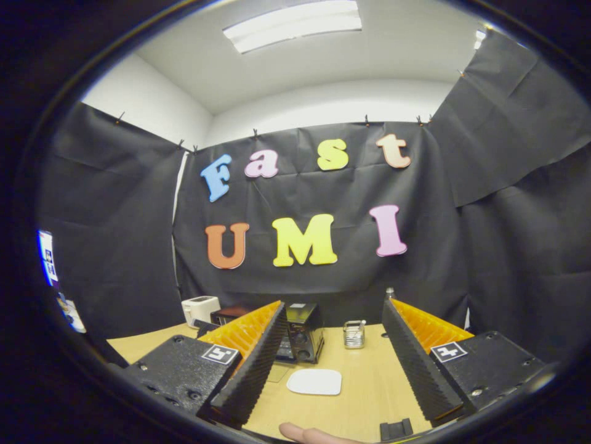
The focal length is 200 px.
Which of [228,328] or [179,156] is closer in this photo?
[228,328]

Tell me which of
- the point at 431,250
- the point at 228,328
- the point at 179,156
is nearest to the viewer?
the point at 228,328

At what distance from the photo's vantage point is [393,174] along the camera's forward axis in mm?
1063

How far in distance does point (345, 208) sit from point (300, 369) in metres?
0.909

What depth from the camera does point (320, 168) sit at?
1197 mm

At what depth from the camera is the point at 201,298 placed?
94.6 cm

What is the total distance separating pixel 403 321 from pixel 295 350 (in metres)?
0.497

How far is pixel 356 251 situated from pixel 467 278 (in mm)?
638

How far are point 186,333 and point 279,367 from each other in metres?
0.501

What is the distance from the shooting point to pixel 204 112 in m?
2.299

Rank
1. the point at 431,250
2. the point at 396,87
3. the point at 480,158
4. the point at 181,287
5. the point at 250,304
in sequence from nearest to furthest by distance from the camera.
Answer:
the point at 480,158 → the point at 431,250 → the point at 250,304 → the point at 181,287 → the point at 396,87

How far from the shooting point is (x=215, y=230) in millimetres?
1198

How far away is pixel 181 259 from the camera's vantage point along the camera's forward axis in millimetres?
1213

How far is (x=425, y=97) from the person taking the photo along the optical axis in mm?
1511

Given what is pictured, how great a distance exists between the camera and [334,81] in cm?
203.4

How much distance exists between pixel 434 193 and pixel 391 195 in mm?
271

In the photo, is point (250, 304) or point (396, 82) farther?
point (396, 82)

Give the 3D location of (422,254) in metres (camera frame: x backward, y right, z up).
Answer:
(-0.845, 0.637, -0.189)

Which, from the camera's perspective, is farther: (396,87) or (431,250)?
(396,87)

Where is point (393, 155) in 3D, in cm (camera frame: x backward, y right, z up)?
(-111.1, 61.9, 50.2)

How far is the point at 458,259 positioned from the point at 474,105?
3.104 feet

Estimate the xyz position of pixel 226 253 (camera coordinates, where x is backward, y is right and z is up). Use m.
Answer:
(-1.128, -0.423, -0.210)

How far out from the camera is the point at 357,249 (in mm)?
959
